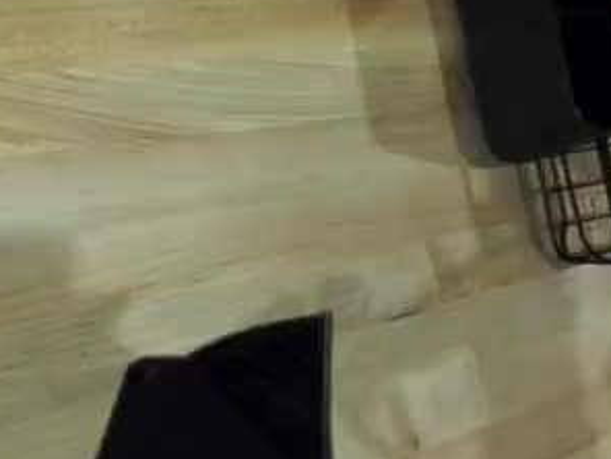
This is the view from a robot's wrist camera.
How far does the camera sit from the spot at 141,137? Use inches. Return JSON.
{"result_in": 17.6}
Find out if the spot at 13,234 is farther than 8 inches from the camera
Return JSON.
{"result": true}
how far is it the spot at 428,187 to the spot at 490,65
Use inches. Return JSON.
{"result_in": 3.6}
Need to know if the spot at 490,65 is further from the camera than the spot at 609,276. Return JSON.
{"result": false}
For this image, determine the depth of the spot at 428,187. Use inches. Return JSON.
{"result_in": 21.0}
